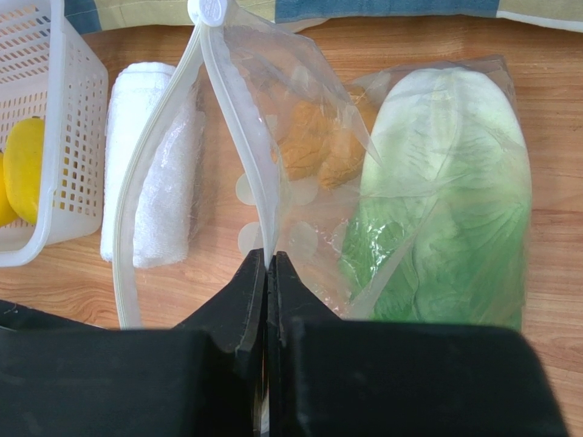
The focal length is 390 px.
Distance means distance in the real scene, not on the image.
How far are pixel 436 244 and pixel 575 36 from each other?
0.709ft

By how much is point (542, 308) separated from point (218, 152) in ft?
0.975

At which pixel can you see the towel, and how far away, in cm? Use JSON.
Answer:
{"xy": [124, 145], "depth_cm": 33.9}

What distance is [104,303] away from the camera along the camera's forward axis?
40.7 centimetres

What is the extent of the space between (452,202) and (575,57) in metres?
0.186

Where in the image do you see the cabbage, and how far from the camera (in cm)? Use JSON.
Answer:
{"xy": [438, 209], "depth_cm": 21.6}

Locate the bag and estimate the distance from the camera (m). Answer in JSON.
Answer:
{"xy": [393, 182], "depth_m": 0.228}

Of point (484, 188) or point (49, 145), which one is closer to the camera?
point (484, 188)

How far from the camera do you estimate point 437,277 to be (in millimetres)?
218

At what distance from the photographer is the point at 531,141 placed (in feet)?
0.992

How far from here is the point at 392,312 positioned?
0.227 m

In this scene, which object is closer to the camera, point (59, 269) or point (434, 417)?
point (434, 417)

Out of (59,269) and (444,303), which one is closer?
(444,303)

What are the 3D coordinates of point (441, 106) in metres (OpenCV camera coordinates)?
(0.085, -0.064, 0.227)

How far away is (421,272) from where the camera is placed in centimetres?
22.0

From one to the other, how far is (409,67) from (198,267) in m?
0.259

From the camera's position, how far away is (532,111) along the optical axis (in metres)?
0.304

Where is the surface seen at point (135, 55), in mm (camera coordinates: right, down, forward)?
(-178, -185, 431)

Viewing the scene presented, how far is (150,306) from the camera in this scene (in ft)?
1.274

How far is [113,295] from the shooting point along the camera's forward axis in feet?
1.326
